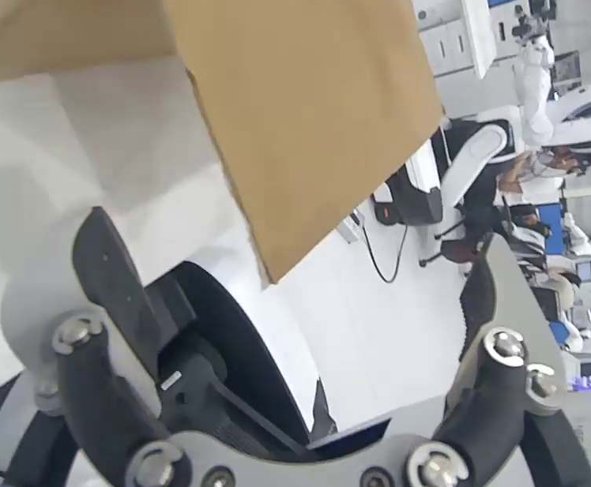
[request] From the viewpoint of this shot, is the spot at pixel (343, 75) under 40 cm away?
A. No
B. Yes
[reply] B.
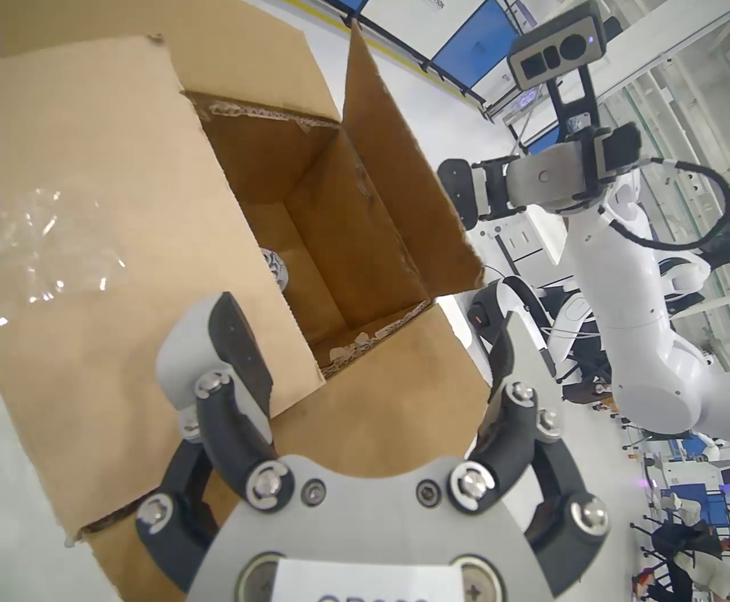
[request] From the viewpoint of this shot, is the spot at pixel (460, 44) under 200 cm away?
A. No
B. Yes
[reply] A.
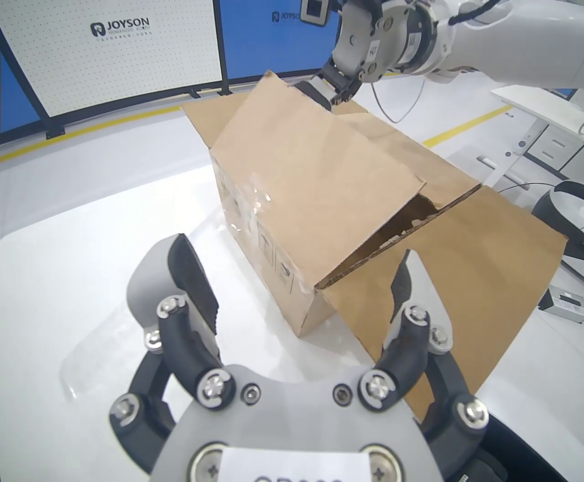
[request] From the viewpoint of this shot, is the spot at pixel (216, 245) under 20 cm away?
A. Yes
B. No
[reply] B.
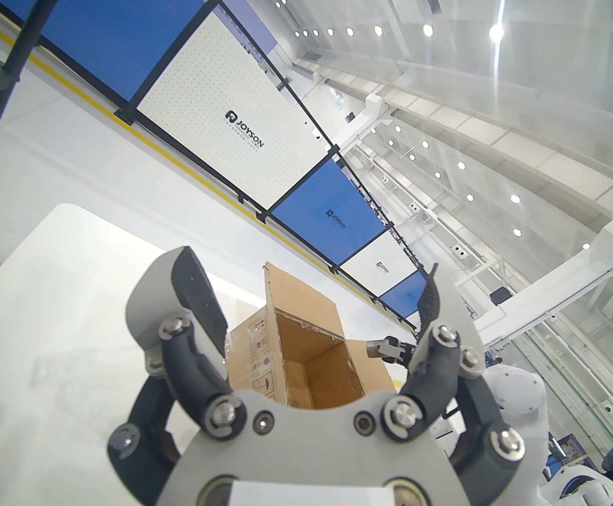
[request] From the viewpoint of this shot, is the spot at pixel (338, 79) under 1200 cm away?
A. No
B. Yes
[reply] B.
